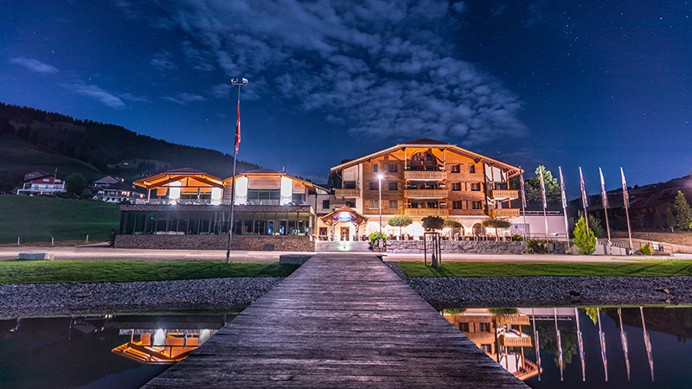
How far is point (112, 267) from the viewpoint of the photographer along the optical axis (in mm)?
18422

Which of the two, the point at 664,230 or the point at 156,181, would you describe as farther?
the point at 664,230

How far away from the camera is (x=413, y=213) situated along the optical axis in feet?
138

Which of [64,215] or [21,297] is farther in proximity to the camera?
[64,215]

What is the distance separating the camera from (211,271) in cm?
1831

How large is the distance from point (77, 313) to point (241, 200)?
27.0 m

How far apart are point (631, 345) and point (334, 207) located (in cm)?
3660

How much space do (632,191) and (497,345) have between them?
8835 cm

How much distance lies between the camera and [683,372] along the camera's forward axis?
27.5ft

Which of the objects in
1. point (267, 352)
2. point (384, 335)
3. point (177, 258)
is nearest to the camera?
point (267, 352)

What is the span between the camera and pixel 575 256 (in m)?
29.2

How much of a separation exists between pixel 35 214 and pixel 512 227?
79.8 metres

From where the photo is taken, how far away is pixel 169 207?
118ft

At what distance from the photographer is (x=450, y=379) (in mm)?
3348

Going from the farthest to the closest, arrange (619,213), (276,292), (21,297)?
(619,213) > (21,297) > (276,292)

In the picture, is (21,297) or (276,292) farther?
(21,297)

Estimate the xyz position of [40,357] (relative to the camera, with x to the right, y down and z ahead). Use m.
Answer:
(-8.70, 4.64, 8.74)

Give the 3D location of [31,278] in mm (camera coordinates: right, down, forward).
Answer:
(-17070, 4579, 16672)

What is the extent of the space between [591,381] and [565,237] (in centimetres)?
4725

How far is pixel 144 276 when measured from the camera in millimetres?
17453

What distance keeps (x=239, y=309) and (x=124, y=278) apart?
25.2 ft

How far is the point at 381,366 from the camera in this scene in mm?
3744

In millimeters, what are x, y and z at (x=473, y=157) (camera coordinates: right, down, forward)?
(18852, -5432, 45375)
